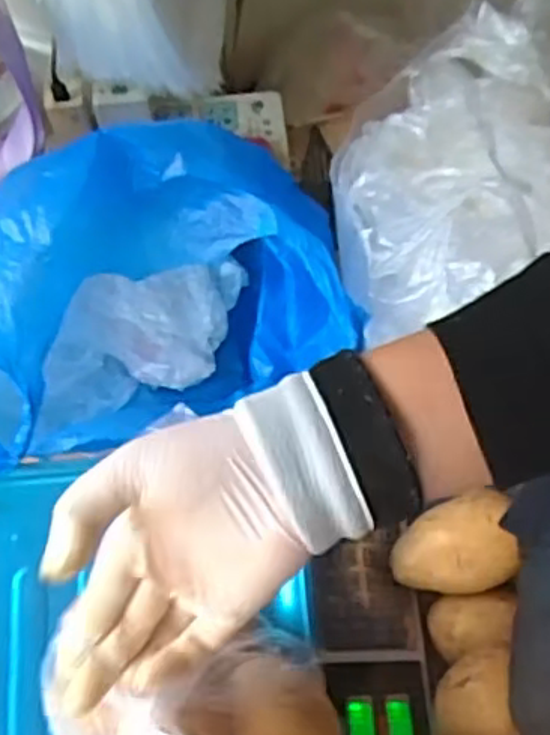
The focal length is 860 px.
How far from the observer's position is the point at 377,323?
1.955ft

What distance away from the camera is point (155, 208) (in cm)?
63.3

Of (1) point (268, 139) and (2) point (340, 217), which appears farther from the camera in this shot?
(1) point (268, 139)

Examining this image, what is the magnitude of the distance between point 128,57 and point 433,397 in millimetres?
384

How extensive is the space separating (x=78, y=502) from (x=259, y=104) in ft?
1.826

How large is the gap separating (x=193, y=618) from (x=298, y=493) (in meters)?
0.105

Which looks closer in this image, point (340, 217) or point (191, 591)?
point (191, 591)

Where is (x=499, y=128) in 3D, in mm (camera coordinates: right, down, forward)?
(149, -158, 581)

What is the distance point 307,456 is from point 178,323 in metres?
0.351

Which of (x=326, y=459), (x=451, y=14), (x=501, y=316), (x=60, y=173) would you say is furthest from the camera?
(x=451, y=14)

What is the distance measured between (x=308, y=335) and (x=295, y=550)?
11.61 inches

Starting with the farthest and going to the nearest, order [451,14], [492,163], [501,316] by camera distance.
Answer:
1. [451,14]
2. [492,163]
3. [501,316]

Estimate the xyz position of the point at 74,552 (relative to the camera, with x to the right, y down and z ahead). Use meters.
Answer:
(-0.083, 0.077, 0.352)

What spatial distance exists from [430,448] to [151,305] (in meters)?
0.365

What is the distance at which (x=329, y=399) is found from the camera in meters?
0.356

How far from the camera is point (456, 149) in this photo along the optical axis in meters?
0.621

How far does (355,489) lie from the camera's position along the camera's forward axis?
0.350m

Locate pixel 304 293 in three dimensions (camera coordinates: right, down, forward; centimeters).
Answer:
(2.1, -5.2, 62.2)

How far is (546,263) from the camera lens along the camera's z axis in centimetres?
39.6

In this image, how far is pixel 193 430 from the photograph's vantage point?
364mm

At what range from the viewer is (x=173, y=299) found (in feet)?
2.237

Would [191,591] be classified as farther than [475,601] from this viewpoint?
No

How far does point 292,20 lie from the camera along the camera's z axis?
106.2 cm
